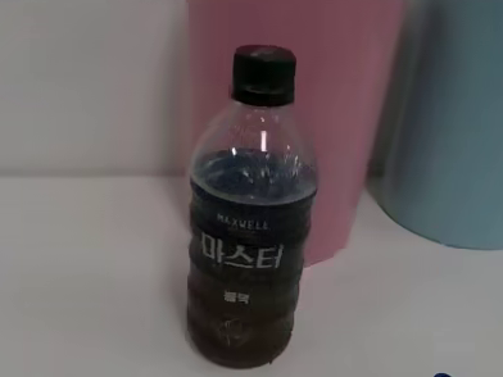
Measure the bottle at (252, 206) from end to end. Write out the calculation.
True size: about 18.2 cm
Edges: (249, 367), (255, 47)
Size in pixels = sqrt((255 - 249)^2 + (367 - 47)^2) = 320 px
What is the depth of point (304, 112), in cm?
33.4
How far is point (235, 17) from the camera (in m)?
0.309
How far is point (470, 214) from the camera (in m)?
0.441
